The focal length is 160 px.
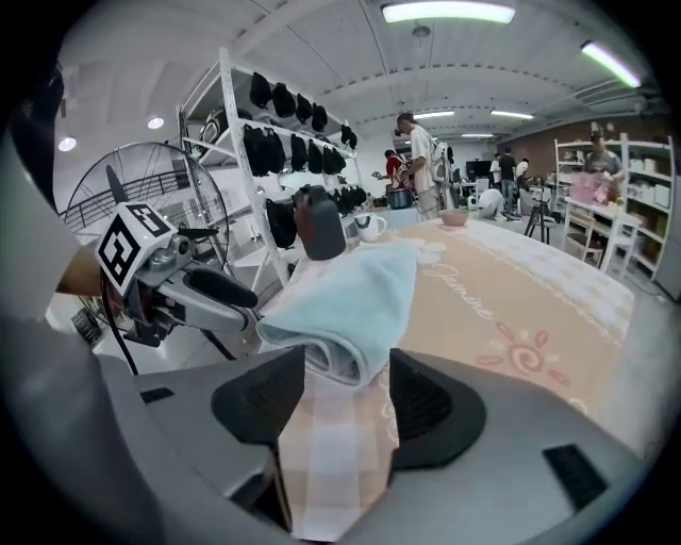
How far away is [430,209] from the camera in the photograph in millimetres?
1384

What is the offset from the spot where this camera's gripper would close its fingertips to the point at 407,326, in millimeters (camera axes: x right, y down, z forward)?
(92, 23, 94)

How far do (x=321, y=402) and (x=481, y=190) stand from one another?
5.840 metres

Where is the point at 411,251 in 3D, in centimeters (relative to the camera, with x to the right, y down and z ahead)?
(14.3, -3.9, 32.4)

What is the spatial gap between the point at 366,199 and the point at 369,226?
1.767m

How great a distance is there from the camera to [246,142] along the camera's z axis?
1.873ft

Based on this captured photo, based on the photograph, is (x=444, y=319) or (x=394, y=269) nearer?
(x=444, y=319)

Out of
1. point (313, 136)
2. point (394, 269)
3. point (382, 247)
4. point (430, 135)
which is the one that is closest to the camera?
point (394, 269)

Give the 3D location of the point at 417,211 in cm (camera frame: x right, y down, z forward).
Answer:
(77.3, -61.3, 153.7)

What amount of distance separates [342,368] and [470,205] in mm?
5388

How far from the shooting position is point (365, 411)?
121mm

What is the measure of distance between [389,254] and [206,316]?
0.310m

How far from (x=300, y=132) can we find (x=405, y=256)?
1799 mm

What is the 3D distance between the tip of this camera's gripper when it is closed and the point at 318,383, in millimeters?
90

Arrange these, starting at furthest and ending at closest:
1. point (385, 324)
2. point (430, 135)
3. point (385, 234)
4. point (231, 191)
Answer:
point (231, 191)
point (430, 135)
point (385, 234)
point (385, 324)

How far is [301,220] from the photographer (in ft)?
1.395

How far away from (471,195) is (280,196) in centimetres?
541.0

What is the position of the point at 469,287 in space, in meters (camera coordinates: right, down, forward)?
(0.213, 0.030, 0.230)

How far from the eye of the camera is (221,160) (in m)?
0.883

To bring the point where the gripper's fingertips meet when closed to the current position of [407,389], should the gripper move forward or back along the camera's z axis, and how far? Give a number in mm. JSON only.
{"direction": "back", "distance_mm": 38}

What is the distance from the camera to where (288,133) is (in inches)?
32.88

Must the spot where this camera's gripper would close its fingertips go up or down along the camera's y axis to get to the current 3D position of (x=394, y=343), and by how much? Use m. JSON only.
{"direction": "down", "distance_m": 0.033}

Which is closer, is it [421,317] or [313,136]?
[421,317]

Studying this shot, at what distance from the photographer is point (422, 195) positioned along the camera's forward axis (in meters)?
1.363

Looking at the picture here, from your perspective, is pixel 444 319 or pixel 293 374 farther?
pixel 444 319

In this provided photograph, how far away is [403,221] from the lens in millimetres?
1636

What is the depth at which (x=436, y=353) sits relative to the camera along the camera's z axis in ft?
0.507
